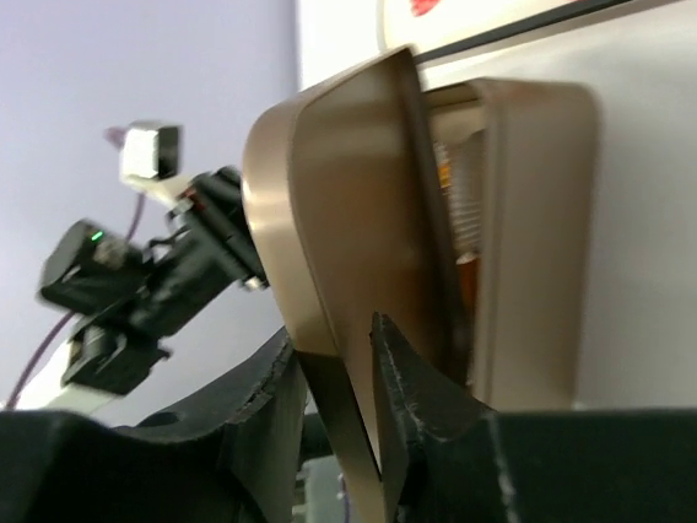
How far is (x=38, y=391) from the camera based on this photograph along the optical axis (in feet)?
1.532

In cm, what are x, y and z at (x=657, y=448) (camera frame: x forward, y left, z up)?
(3.2, -2.1, -1.3)

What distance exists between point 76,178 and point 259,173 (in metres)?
0.791

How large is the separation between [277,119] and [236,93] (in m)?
0.759

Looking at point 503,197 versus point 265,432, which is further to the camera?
point 503,197

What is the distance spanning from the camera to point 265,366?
0.101 m

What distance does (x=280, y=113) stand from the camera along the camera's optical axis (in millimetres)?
120

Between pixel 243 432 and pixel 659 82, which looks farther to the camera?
pixel 659 82

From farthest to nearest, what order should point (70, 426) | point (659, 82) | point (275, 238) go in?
point (659, 82), point (275, 238), point (70, 426)

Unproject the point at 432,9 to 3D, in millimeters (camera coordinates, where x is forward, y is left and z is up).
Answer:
(351, -61, 184)

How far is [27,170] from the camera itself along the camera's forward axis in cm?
75.2

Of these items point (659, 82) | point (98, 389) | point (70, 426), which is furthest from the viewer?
point (98, 389)

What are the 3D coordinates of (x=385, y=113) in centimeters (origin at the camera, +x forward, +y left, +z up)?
(20.0, -1.5, 6.1)

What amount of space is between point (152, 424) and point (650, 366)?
0.669 feet

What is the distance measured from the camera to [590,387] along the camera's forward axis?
234mm

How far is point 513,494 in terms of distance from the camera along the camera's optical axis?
0.100ft

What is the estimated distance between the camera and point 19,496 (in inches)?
1.23

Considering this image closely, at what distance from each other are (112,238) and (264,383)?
0.339m

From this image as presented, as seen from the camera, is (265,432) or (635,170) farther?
(635,170)

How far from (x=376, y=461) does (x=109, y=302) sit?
321 millimetres

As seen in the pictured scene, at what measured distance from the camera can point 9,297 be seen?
0.783 meters

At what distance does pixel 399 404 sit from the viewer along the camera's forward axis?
0.264ft

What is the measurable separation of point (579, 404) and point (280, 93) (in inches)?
28.77
